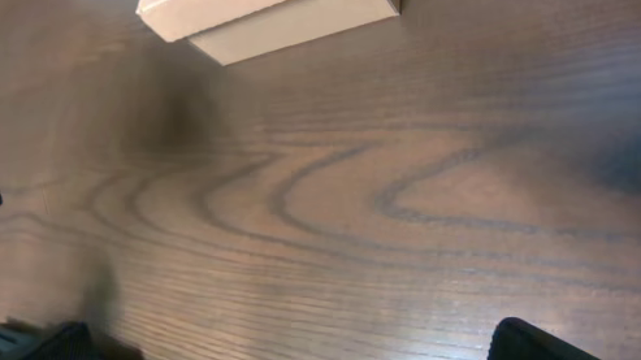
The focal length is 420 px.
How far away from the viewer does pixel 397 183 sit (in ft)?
1.011

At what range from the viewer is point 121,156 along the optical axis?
496 mm

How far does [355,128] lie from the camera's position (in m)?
0.337

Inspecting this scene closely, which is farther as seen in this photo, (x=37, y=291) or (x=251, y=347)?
(x=37, y=291)

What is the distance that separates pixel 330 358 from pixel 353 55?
0.785 feet

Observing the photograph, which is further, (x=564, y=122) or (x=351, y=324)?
(x=351, y=324)

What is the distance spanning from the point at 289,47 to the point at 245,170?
4.81 inches

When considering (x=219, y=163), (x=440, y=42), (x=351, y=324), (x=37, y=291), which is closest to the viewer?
(x=351, y=324)

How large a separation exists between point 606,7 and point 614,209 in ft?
0.408

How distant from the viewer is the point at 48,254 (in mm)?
531

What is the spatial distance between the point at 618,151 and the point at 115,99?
528mm

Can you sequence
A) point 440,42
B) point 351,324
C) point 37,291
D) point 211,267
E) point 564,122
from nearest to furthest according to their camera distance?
point 564,122 < point 351,324 < point 440,42 < point 211,267 < point 37,291

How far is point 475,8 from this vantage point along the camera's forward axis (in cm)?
31.3

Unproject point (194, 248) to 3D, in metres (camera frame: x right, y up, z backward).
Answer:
(-0.121, -0.066, -0.394)

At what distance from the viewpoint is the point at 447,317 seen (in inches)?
10.55

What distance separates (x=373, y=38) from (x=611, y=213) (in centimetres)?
20.8

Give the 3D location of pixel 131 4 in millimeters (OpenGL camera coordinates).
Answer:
(-261, 243, -572)

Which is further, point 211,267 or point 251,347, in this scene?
point 211,267

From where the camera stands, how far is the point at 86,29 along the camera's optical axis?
629 millimetres

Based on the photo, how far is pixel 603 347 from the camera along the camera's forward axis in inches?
8.93

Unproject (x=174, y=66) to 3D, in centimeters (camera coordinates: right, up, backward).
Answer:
(-17.0, 13.1, -48.3)

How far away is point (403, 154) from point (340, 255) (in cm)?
8.8

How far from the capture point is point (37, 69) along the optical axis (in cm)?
69.4
